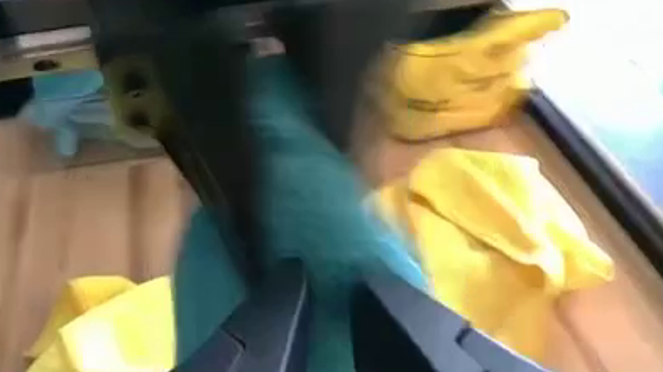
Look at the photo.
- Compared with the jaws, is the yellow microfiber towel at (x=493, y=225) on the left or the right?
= right
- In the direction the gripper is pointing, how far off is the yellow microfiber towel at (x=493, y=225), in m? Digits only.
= 0.297
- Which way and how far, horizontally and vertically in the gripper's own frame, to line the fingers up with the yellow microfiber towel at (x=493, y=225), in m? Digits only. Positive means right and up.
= 0.153, -0.124
